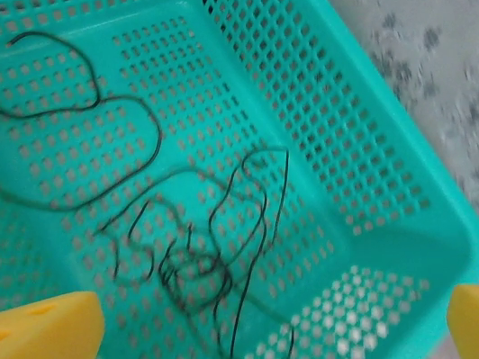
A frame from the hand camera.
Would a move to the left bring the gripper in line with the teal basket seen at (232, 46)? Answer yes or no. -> yes
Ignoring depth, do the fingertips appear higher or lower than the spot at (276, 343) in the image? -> higher
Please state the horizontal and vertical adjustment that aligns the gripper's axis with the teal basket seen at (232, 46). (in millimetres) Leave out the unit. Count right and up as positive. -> (-34, 40)
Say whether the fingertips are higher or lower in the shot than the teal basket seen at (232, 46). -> lower
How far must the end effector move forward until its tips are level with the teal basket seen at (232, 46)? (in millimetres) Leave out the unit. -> 261
